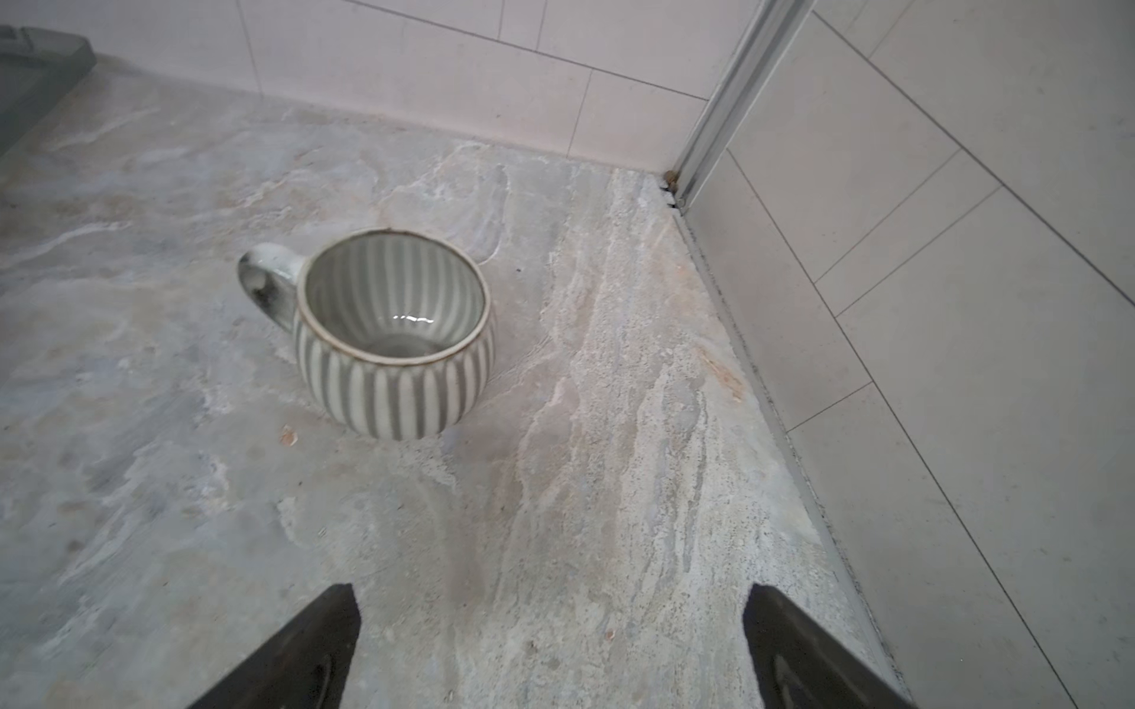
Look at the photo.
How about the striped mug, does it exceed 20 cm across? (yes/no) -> No
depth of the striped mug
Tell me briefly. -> Somewhere near 23.5 cm.
